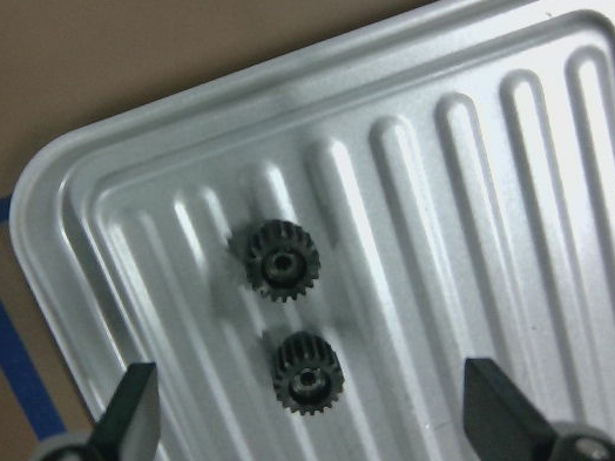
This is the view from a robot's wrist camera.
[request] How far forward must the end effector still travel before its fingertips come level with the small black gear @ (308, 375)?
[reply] around 0.8cm
